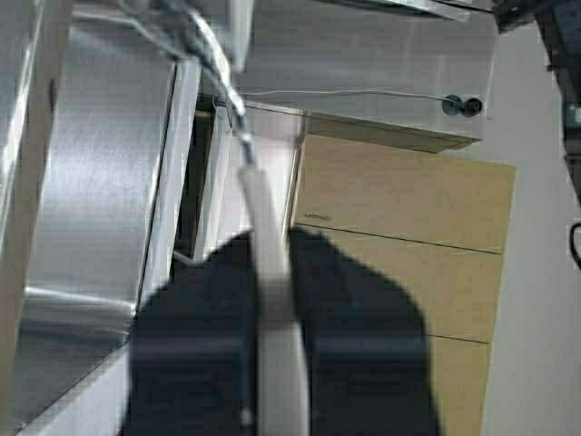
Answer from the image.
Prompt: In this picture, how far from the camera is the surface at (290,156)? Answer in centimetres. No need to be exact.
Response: 228 cm

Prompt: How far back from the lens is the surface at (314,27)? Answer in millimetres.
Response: 1844 mm

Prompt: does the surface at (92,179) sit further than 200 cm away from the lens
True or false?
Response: false

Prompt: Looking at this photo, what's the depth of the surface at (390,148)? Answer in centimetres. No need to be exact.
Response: 213 cm

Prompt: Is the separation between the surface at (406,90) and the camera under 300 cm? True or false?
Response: true

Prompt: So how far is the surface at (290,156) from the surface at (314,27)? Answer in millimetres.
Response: 559 mm

